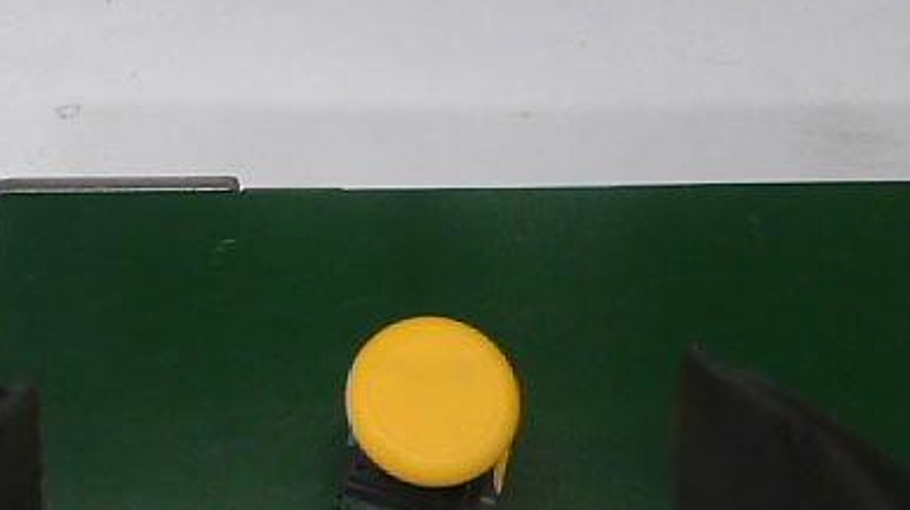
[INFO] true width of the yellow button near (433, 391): 4.1 cm
